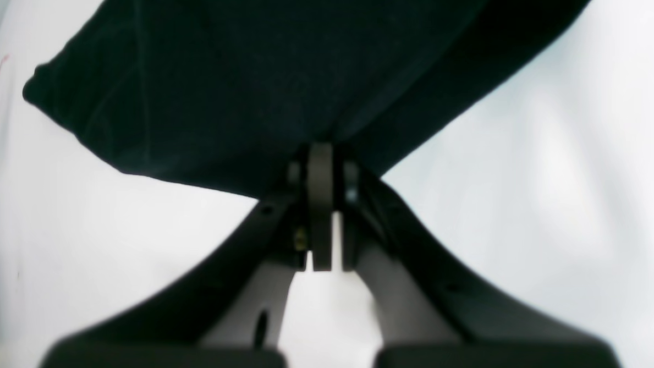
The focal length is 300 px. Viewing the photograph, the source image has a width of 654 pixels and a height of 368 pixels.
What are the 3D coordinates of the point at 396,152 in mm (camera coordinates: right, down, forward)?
(34, -15, 144)

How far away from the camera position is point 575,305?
116mm

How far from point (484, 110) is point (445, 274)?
0.346ft

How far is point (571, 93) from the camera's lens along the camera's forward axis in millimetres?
127

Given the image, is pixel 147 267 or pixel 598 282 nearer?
pixel 598 282

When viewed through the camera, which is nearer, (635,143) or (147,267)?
(635,143)

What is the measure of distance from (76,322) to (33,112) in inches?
11.78

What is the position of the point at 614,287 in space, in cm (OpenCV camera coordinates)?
(10.9, 3.9, 11.1)

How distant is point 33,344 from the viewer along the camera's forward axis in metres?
0.296

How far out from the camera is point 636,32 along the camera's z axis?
120 millimetres

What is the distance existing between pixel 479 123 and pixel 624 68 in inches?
2.29

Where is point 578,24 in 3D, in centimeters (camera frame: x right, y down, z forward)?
(11.1, -7.1, 12.9)

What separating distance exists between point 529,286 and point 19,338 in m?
0.459

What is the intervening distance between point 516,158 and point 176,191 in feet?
0.743

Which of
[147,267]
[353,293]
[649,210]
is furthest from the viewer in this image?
[147,267]

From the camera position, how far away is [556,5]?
129 millimetres

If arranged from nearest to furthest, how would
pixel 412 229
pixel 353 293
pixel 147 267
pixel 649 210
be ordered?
1. pixel 412 229
2. pixel 649 210
3. pixel 353 293
4. pixel 147 267

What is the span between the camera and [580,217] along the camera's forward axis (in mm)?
120

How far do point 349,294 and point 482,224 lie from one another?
7.4cm

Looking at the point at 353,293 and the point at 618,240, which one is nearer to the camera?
the point at 618,240

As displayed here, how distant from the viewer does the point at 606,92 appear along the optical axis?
0.122 m

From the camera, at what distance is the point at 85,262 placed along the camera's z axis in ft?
0.910

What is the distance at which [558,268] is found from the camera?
0.395 feet
